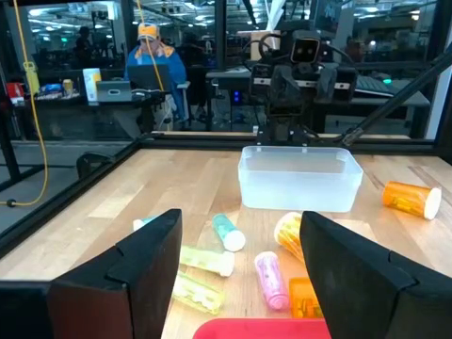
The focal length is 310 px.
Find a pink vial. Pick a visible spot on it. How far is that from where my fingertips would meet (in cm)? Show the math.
Where the fingertips would meet: at (243, 226), depth: about 11.0 cm
Pink vial: at (266, 260), depth: about 32.9 cm
Ahead = object depth - fingertip depth = 32.9 - 11.0 = 21.9 cm
Right of the fingertips: about 4.6 cm
Down from the fingertips: about 7.6 cm
Distance = sqrt(ahead^2 + right^2 + down^2) = sqrt(21.9^2 + 4.6^2 + 7.6^2) = 23.6 cm
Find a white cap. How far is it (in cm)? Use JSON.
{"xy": [234, 241], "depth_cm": 37.8}
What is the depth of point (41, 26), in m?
3.057
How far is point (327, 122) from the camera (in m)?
1.023
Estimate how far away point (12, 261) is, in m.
0.375
